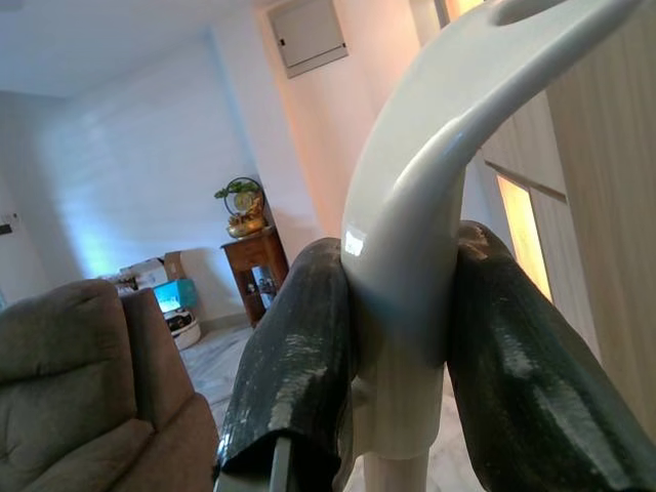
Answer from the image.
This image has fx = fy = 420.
1. Looking at this photo, what's the depth of the spot at (634, 144)? Round it.
0.77 meters.
2. Could you estimate how far the spot at (404, 226) is from the camera? Round it.
0.07 meters.
3. Report the point-to-point distance between the spot at (404, 226) and the spot at (380, 464). Round it.
0.08 meters.
4. The spot at (604, 181) is how far from the camera? Round it.
0.80 meters.
5. What's the distance from my viewpoint to the spot at (380, 464)? Round it.
0.11 meters.
6. How far away from the viewer does the spot at (421, 252) sit? Round it.
0.07 meters.
7. From where this photo was taken, how far away is the spot at (426, 170)? Round it.
0.06 meters.
8. Camera-to-spot at (356, 271) range? Round it.
0.07 meters.
